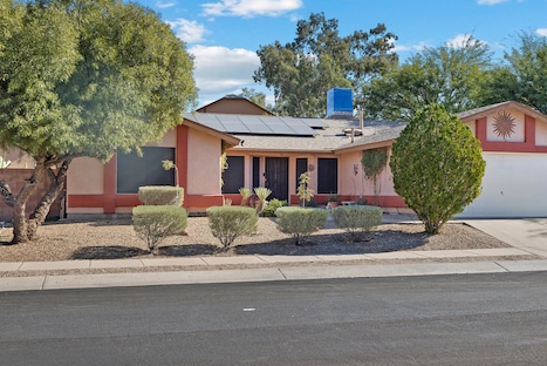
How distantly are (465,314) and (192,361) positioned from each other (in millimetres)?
3998

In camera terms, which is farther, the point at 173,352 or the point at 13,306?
the point at 13,306

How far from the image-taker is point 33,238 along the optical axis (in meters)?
15.8

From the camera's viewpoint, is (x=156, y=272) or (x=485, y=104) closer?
(x=156, y=272)

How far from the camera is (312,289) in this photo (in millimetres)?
10990

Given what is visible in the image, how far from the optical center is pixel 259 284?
11.7 metres

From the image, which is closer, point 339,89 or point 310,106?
point 339,89

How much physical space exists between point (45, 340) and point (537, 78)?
27906mm

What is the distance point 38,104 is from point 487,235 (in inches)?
461

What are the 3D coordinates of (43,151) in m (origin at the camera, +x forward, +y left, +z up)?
(15.12, 5.16, 0.70)

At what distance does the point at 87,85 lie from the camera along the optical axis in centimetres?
1457

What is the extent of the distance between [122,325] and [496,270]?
8.22m

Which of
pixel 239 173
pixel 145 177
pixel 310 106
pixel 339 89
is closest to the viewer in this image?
pixel 145 177

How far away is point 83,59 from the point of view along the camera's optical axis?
14.6 metres

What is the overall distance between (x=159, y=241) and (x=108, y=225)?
4416mm

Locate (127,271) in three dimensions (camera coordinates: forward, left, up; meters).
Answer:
(12.92, 2.82, -1.71)

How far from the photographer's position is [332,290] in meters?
10.9

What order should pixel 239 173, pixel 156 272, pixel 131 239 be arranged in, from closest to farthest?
1. pixel 156 272
2. pixel 131 239
3. pixel 239 173

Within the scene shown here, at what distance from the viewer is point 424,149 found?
57.0 feet

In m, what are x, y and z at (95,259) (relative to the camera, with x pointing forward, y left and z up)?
(14.30, 3.79, -1.64)

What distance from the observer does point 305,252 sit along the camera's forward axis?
50.3ft

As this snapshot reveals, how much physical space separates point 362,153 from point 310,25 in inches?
1438

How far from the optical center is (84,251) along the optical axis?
49.0 feet
